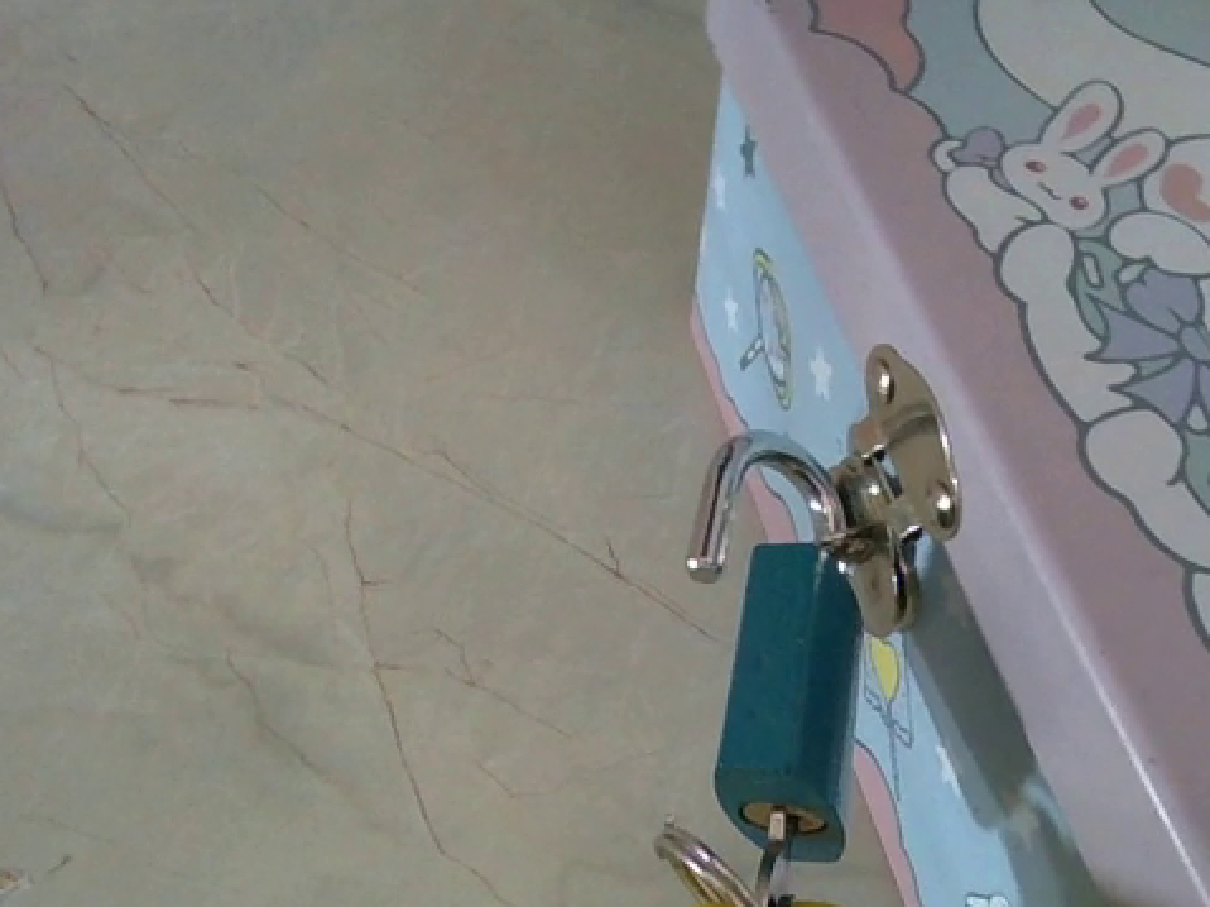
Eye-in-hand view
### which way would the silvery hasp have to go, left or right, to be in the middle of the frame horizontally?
left

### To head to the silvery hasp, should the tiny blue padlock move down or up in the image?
up

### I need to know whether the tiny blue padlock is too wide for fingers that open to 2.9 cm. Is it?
no

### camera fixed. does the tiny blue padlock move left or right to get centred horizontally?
left

